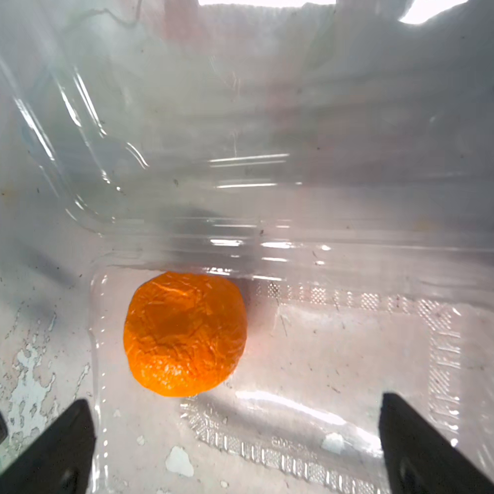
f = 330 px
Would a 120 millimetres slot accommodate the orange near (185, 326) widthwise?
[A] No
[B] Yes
B
